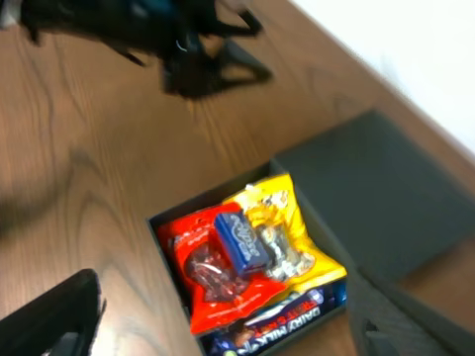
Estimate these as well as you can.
**Question:** How far to the left or right of where the gripper is pointing is the packets at pixel (241, 237)?
**Answer:** 2.5cm to the right.

**Question:** How far away along the pointing direction is the packets at pixel (241, 237) from the gripper fingertips?
**Answer:** 23.5cm.

